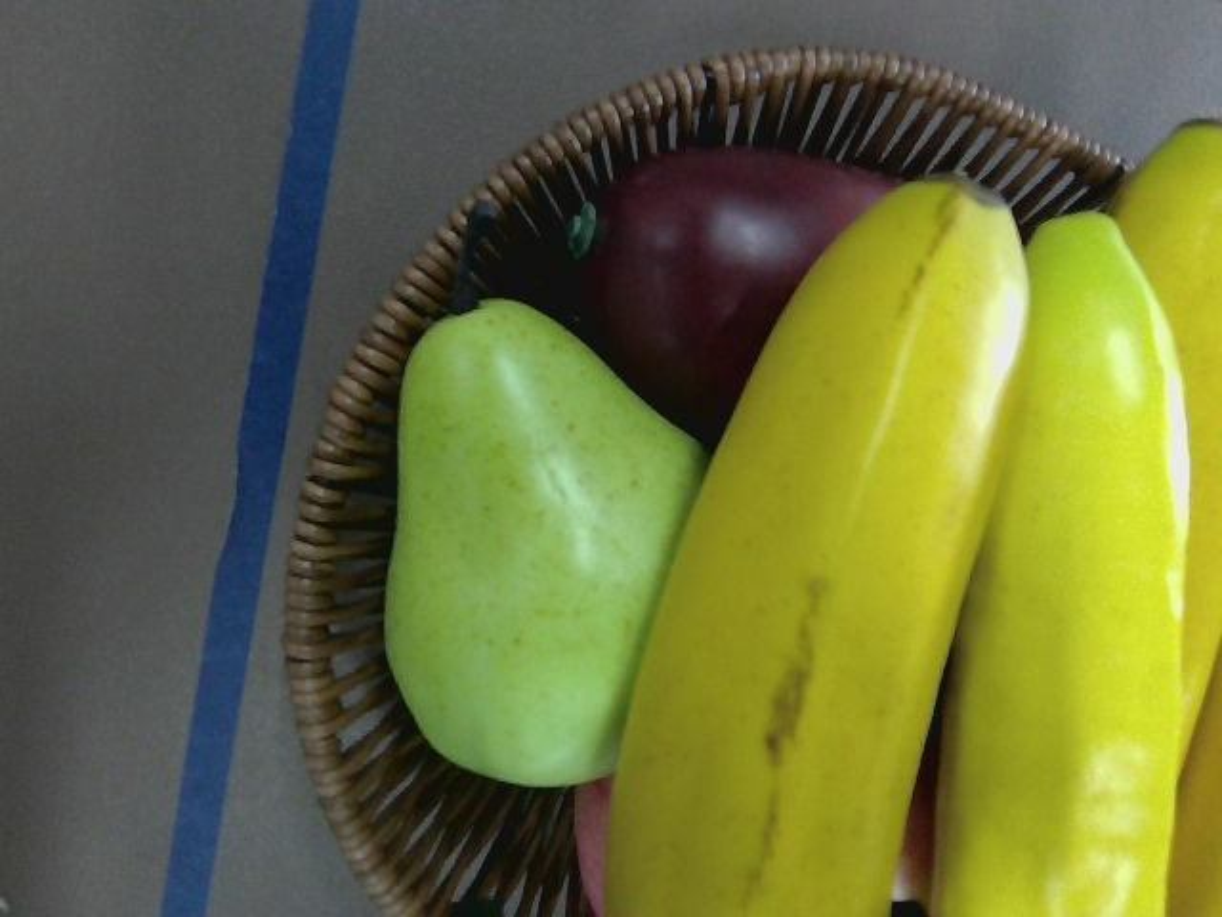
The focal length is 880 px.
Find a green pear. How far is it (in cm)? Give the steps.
Position in the image: (548, 488)
Opposite edges: (451, 759), (579, 340)
Span in pixels = √((579 - 451)² + (759 - 340)²) = 438 px
Actual span ≈ 7.8 cm
Distance from the camera = focal length × actual span / span in pixels = 880 × 7.8 / 438 = 15.7 cm
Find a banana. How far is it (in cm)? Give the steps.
Position in the image: (787, 688)
Opposite edges: (687, 523), (961, 592)
Span in pixels = √((961 - 687)² + (592 - 523)²) = 283 px
Actual span ≈ 4.1 cm
Distance from the camera = focal length × actual span / span in pixels = 880 × 4.1 / 283 = 12.7 cm
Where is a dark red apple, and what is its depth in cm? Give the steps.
Position in the image: (707, 237)
Opposite edges: (620, 374), (776, 151)
Span in pixels = √((776 - 620)² + (374 - 151)²) = 272 px
Actual span ≈ 5.1 cm
Distance from the camera = focal length × actual span / span in pixels = 880 × 5.1 / 272 = 16.5 cm
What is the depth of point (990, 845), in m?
0.131
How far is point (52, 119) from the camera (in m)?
0.178
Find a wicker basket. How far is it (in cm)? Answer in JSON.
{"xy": [434, 835], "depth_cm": 18.9}
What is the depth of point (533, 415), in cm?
14.9
